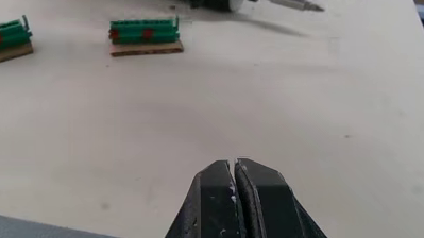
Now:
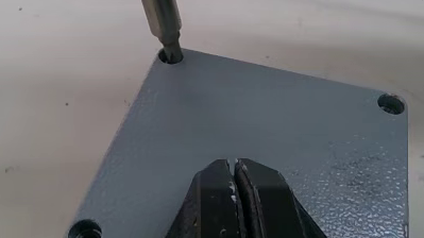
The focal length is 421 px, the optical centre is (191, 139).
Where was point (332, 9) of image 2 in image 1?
[172, 116]
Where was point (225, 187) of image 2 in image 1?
on the gripper
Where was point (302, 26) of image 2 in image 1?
[139, 136]
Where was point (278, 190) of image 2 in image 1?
on the gripper
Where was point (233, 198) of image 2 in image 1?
on the gripper
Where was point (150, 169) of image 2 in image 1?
out of view
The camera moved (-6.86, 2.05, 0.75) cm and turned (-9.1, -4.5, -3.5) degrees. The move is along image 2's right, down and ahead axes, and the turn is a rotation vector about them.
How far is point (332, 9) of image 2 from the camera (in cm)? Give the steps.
In image 1: (172, 116)
Lens distortion: small
With the camera's turn undone = (172, 116) rotated by (9.1, 4.5, 3.5) degrees = (209, 48)
Shift in x = 209 - 332 = -123 px
Pixels from centre = 209 - 191 = 18 px
Depth = (focal length * move right - pixels from centre * move ahead) / shift = (421 * (-6.86) - 18 * 0.75) / (-123) = (-2888.06 - 13.5) / (-123) = -2901.56 / (-123) = 23.6 cm
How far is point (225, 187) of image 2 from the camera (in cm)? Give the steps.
In image 1: it moves with the camera, so can't triangulate
Depth by eye ≈ 8.2 cm
